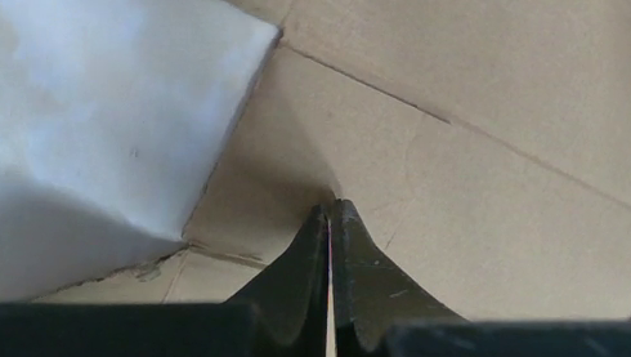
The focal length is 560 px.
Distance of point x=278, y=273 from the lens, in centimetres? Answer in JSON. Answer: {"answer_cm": 9.8}
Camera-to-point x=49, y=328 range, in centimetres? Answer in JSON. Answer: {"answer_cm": 3.5}
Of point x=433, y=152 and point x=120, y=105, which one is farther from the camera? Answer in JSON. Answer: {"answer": "point x=433, y=152"}
